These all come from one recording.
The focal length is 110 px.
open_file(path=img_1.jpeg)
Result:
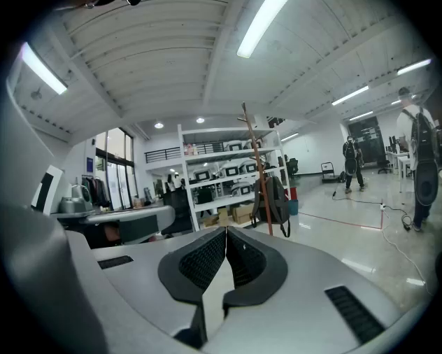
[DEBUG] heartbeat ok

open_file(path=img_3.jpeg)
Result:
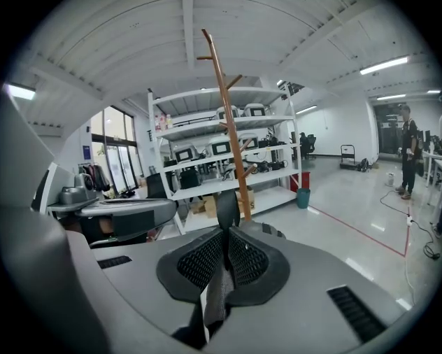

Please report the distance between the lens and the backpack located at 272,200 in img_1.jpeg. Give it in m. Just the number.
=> 0.84
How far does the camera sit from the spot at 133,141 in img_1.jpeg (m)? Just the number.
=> 5.44
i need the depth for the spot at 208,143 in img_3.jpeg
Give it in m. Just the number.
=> 1.30
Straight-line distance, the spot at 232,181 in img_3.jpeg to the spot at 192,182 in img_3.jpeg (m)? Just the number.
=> 0.57
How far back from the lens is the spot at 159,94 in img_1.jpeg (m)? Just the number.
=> 1.61
